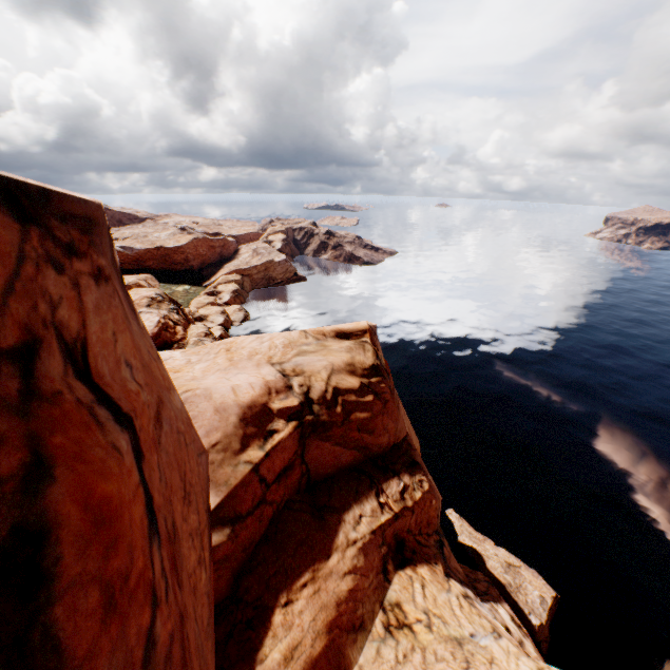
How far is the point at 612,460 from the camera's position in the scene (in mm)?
37729

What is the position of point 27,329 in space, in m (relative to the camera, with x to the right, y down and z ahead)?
(-2.32, -0.04, 2.55)

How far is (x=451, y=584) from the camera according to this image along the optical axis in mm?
14136

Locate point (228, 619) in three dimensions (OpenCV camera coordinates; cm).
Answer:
(-311, 830, 983)

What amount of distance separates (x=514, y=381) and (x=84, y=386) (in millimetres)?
57515

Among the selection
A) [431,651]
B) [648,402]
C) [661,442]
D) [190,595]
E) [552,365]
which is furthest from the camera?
[552,365]

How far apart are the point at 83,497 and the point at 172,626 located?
1.56 metres

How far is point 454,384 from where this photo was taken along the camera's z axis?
50.6 m

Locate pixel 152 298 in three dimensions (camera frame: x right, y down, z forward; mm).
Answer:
(-29704, -5969, 54844)

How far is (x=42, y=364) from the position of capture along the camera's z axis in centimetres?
262

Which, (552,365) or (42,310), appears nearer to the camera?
(42,310)

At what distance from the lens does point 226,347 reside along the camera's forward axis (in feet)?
61.9

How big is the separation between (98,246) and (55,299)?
4.34 ft

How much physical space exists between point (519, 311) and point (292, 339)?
245 ft

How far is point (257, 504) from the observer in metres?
11.9

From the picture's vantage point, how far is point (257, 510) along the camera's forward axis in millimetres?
11899

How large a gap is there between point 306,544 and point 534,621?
781 inches

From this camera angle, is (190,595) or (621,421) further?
(621,421)

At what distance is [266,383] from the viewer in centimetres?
1510

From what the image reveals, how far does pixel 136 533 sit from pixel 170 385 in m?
4.43

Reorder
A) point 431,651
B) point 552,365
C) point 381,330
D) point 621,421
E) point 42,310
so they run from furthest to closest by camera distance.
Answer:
point 381,330, point 552,365, point 621,421, point 431,651, point 42,310

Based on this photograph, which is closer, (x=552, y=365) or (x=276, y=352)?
(x=276, y=352)

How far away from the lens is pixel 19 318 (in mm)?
2486
